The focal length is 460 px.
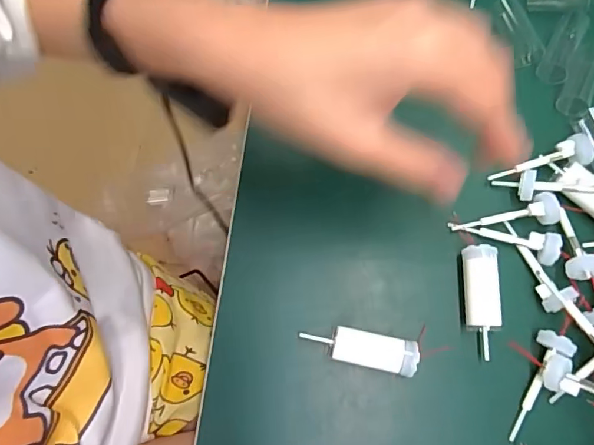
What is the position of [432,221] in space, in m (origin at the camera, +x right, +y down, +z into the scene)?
(0.090, -0.001, 0.306)

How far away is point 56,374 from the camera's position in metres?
0.350

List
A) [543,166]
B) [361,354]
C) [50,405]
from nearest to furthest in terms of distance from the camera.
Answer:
[361,354] → [543,166] → [50,405]

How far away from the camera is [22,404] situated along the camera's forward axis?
33.4 cm

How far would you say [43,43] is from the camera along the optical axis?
1.022 feet

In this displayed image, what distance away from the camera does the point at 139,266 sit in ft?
1.659

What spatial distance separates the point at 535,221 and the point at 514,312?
6.1 centimetres

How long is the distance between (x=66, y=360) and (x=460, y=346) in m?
0.286

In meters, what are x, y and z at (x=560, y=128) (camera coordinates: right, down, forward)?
(0.192, -0.068, 0.332)

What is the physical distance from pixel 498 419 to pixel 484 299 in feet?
0.231

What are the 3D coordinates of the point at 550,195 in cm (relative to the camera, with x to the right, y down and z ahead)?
(16.4, -1.8, 29.6)

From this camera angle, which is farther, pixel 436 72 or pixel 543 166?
pixel 543 166

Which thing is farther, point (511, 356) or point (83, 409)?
point (83, 409)

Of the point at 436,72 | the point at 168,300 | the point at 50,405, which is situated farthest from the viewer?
the point at 168,300

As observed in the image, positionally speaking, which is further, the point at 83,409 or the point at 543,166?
the point at 83,409

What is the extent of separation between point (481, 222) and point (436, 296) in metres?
0.057

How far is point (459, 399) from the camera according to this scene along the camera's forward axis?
0.273m

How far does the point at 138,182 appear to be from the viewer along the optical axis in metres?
0.892

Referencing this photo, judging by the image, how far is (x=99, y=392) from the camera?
1.189ft

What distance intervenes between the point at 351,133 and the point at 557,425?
0.215 metres

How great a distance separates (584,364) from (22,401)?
1.237 feet

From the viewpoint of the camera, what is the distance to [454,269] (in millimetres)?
298

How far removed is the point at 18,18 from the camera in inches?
10.85
